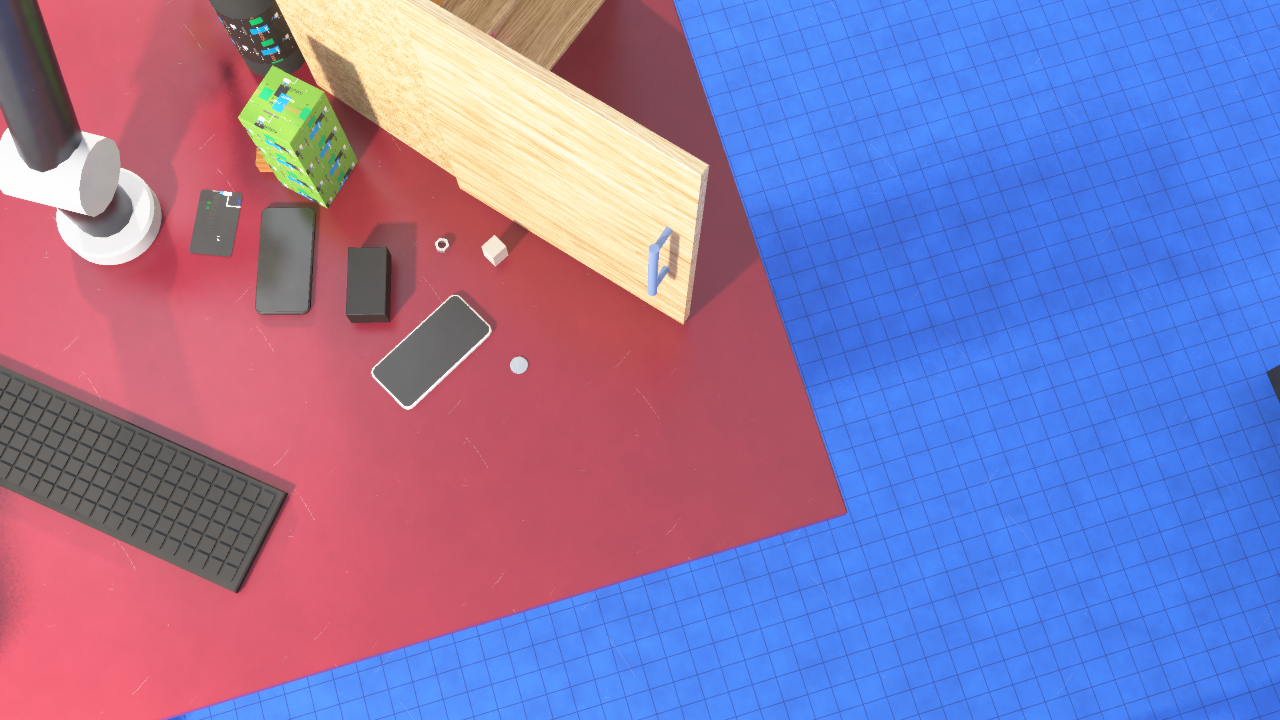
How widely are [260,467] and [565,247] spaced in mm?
457

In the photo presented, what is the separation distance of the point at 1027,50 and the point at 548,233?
1.41m

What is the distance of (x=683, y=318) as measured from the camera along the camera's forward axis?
167.2 centimetres

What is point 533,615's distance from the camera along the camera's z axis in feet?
7.89

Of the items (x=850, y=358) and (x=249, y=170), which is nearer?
(x=249, y=170)

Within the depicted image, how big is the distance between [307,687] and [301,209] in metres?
1.01

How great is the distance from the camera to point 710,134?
1.77m

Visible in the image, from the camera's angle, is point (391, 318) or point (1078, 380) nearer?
point (391, 318)

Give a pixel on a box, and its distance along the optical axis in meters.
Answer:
(299, 136), 1.558 meters

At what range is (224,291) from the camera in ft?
5.61

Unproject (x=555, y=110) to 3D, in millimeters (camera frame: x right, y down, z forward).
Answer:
(-81, -239, 1307)

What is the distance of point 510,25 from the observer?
1.80m

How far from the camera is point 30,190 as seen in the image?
1.54m

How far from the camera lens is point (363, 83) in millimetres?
1644

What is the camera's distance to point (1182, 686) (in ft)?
7.81

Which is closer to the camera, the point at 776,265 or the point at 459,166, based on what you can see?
the point at 459,166

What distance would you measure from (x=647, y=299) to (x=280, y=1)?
55.3 centimetres

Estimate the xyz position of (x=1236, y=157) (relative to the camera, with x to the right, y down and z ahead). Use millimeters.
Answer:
(1152, -391, 2638)
